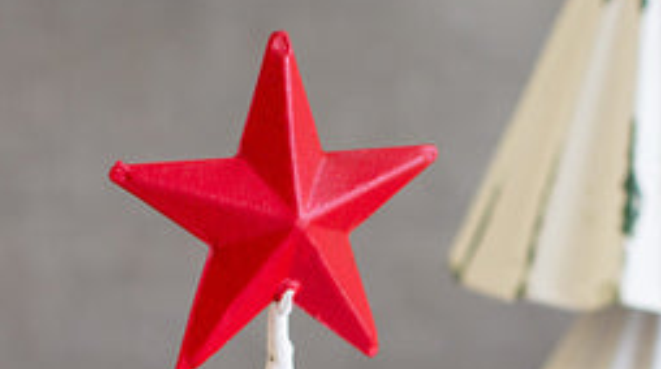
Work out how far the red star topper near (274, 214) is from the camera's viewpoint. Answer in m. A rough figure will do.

~0.49 m

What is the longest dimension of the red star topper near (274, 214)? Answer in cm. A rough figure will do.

~6 cm

